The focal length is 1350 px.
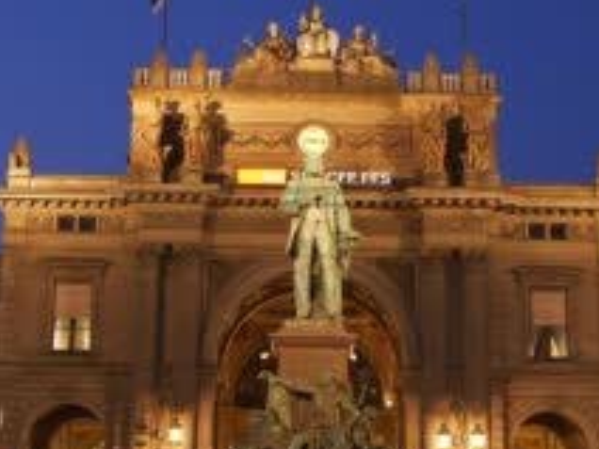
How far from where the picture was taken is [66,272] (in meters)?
54.6

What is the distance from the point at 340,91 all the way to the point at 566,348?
1403 centimetres

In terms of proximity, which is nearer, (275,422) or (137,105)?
(275,422)

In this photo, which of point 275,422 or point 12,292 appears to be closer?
point 275,422

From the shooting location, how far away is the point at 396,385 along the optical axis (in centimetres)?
5579

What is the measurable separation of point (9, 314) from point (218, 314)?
8.67 metres

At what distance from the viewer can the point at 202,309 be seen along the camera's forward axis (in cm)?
5259

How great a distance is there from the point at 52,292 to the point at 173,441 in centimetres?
836

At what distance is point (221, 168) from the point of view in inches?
2177

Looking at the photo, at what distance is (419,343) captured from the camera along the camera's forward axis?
52.6m

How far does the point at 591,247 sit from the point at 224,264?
49.3ft

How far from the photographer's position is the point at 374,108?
184 ft

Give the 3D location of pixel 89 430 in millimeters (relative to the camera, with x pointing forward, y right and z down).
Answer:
(60482, -9428, 9242)

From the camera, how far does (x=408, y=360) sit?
52.5 m

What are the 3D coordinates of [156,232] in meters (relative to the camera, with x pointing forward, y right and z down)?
(53.17, -5.60, 0.34)

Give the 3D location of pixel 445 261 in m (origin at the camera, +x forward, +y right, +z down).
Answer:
(53.13, 5.72, 1.45)

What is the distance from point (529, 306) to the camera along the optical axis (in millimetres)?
54669

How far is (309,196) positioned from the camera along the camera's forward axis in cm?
2675

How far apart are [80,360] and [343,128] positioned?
14295mm

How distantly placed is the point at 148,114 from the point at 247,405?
14.6 m
